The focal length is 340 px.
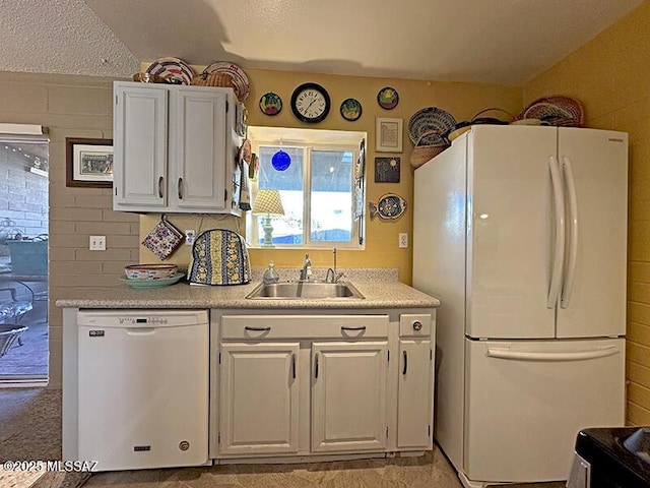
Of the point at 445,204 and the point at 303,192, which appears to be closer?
the point at 445,204

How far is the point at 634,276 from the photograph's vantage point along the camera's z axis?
1688mm

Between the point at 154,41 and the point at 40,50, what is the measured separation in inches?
35.0

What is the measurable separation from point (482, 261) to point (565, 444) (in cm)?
97

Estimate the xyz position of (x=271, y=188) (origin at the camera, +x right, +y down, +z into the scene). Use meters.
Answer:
(-0.42, -0.43, 2.67)

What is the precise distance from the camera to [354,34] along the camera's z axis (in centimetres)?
195

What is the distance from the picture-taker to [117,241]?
2.65 metres

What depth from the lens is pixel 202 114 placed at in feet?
6.57

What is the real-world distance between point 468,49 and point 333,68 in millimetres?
861

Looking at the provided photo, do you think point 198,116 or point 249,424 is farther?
point 198,116

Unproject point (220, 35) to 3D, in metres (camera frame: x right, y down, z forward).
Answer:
(-0.61, -1.22, 1.98)

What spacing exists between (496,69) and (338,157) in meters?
1.24

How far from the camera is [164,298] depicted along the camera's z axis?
5.54ft

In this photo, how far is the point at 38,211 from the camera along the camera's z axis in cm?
272

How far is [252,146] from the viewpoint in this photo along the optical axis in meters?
2.62

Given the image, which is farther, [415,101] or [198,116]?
[415,101]

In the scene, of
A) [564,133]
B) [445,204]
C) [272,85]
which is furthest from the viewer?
[272,85]

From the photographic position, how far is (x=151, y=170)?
1989 millimetres

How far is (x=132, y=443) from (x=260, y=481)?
64cm

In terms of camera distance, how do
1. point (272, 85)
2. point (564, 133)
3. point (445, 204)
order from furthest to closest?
point (272, 85) → point (445, 204) → point (564, 133)

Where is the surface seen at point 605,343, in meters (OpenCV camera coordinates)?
(1.35, 0.47, 1.63)

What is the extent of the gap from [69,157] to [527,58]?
10.9 feet

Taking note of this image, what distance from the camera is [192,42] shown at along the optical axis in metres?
2.07
